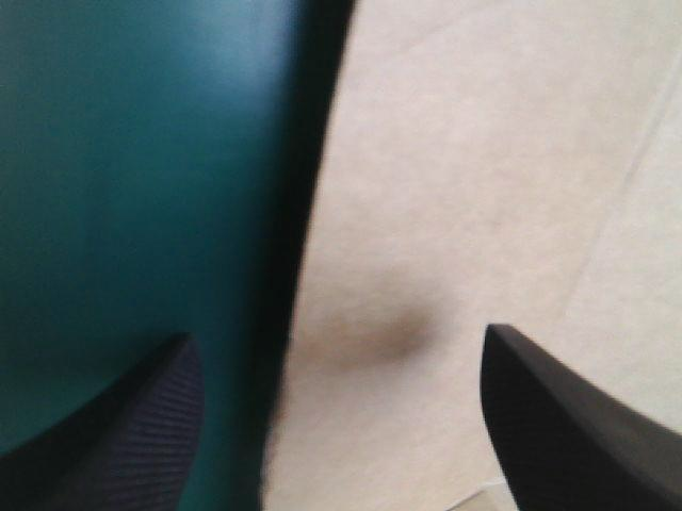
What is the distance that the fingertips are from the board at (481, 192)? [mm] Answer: ~53 mm
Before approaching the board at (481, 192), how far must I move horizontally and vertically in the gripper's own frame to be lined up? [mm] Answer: 34 mm right, 35 mm up
